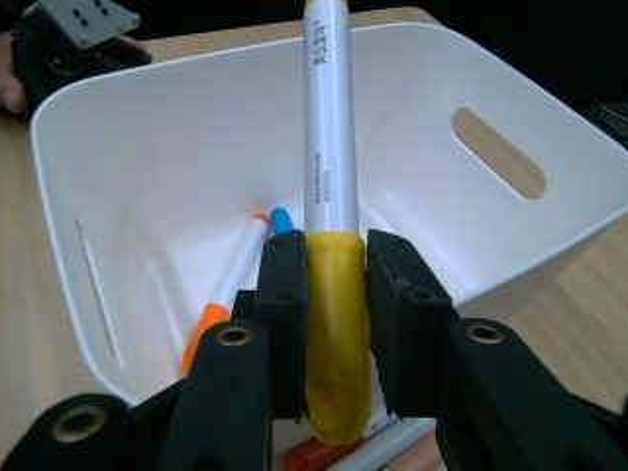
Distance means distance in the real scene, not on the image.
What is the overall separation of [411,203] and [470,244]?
0.195ft

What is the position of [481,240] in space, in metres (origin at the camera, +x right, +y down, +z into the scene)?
(0.120, 0.004, 0.311)

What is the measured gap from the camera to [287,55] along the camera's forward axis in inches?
9.99

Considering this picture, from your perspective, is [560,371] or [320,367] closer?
[320,367]

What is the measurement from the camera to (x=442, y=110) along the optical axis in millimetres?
306

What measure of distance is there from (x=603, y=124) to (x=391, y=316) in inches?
79.12

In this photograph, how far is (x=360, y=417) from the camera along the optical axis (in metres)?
0.089

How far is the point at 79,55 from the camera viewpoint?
31.4cm

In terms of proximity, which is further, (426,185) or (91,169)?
(426,185)

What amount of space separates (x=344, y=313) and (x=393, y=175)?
28.2cm

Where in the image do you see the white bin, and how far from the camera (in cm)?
[570,210], 24.6 cm

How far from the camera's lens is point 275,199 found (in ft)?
1.114

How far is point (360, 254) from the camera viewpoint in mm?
98

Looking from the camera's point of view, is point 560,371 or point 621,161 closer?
point 621,161

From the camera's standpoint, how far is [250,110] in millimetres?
269

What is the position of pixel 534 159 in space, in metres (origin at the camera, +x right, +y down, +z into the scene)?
(0.132, -0.045, 0.259)

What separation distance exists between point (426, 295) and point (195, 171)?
9.21 inches

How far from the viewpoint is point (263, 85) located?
26.1cm
